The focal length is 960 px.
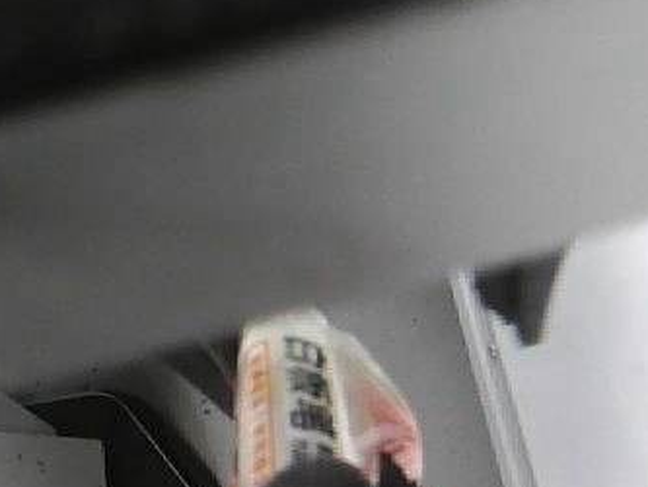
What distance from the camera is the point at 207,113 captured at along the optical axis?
73 mm

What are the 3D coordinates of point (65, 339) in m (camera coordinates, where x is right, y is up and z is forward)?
(-0.027, -0.010, 0.100)

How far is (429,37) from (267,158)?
1.7 centimetres

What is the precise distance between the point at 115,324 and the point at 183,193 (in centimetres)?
2.4

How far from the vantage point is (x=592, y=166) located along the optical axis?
0.089 meters

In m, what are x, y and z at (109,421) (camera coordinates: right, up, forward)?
(-0.222, -0.185, 0.979)

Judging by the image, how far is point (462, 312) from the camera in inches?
17.35

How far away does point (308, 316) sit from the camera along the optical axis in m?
0.150

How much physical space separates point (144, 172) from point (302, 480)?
0.054 metres

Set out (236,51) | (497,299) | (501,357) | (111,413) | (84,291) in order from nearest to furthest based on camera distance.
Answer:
(236,51), (84,291), (497,299), (501,357), (111,413)

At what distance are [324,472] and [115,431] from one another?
0.899 meters

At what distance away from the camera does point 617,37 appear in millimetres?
74

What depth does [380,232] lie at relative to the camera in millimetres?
92

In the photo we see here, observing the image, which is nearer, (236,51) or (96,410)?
(236,51)

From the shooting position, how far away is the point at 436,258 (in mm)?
100

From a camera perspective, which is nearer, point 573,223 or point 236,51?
point 236,51

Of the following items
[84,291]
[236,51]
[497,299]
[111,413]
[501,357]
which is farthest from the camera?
[111,413]

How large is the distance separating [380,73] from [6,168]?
3.0 centimetres

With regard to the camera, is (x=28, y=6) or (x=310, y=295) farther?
(x=310, y=295)

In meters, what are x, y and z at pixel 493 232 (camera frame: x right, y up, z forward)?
(0.017, 0.001, 0.096)

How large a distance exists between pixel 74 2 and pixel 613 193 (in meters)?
0.052

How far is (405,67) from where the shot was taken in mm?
73

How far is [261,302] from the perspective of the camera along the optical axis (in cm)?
10.2
